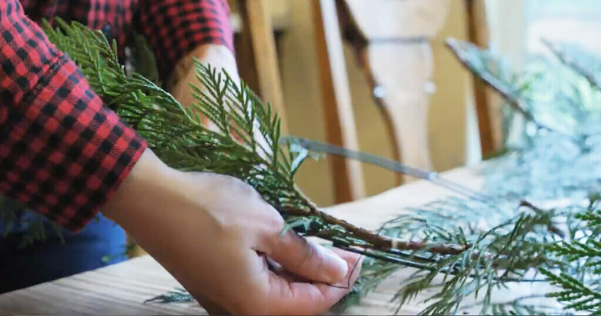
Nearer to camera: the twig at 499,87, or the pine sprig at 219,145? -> the pine sprig
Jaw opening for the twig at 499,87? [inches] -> 0.4 inches
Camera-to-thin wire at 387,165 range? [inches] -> 38.4 inches
